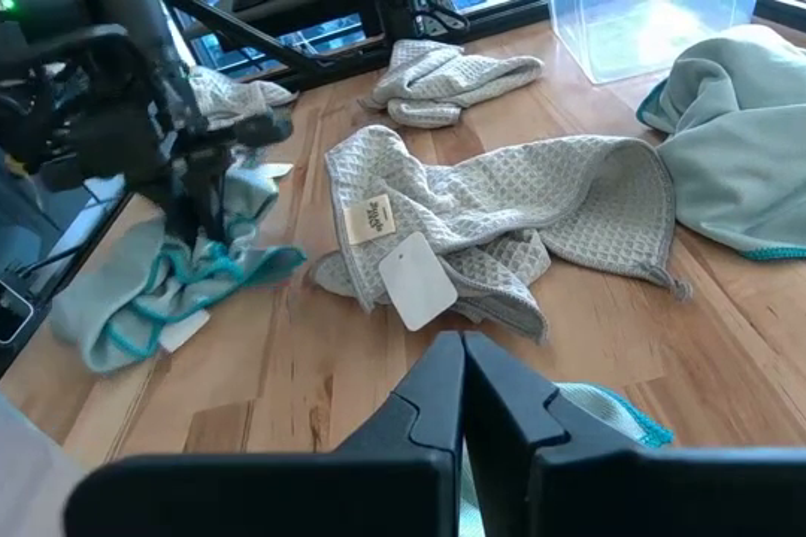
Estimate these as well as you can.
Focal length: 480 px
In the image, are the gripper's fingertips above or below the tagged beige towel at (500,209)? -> Below.
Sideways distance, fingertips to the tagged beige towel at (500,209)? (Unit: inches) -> 1.6 inches to the right.
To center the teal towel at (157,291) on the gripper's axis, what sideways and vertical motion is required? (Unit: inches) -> 8.1 inches to the left, then 3.3 inches down.
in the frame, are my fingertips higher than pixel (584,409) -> Yes.
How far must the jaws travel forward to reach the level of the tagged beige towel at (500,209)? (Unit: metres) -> 0.213 metres.
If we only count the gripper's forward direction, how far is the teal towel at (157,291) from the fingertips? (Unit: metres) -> 0.232 metres.
